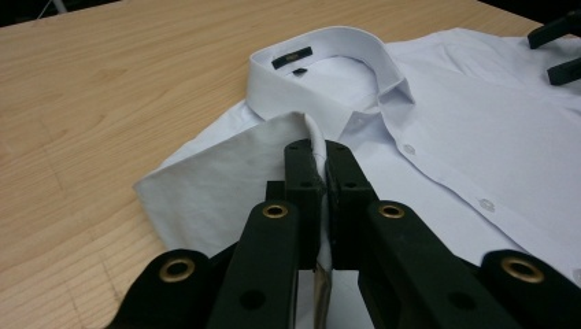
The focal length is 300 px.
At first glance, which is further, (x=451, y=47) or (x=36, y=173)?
(x=451, y=47)

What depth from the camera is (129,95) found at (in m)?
0.30

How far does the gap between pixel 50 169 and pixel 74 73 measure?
140 millimetres

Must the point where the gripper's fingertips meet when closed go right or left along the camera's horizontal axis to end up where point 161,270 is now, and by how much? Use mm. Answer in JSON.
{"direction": "left", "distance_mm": 35}

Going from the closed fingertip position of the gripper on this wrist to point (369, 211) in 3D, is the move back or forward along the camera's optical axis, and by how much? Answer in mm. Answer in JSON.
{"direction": "back", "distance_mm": 38}

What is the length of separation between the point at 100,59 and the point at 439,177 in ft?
1.25

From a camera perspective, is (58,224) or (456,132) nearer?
(58,224)

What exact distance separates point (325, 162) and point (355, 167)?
0.01m

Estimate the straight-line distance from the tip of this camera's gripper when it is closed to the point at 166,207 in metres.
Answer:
0.12

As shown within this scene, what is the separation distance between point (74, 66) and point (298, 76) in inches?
9.92

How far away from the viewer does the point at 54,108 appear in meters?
0.29

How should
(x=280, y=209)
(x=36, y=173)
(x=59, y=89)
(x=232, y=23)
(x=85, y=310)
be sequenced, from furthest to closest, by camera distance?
(x=232, y=23), (x=59, y=89), (x=36, y=173), (x=85, y=310), (x=280, y=209)

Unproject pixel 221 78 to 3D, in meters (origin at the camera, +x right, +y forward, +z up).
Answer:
(-0.077, 0.329, 0.095)

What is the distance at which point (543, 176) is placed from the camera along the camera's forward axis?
25.6 centimetres

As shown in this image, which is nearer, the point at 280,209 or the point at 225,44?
the point at 280,209

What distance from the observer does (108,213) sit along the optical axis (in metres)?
0.22

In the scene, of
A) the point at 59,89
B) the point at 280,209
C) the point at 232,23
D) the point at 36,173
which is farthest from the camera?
the point at 232,23

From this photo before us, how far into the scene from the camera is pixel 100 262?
0.637 feet

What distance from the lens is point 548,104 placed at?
12.72 inches

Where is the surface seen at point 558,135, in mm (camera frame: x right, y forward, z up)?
(263, 290, 29)

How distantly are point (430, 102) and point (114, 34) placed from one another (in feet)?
1.29

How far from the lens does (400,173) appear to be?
0.25 m

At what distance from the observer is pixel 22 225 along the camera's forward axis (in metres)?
0.21

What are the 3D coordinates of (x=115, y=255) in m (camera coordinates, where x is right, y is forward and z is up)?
(-0.117, 0.198, -0.061)

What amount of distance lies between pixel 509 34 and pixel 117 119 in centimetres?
52.9

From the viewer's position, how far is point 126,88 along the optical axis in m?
0.31

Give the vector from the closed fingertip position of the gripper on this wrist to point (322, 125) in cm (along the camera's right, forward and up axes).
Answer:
(1.8, 14.3, 4.1)
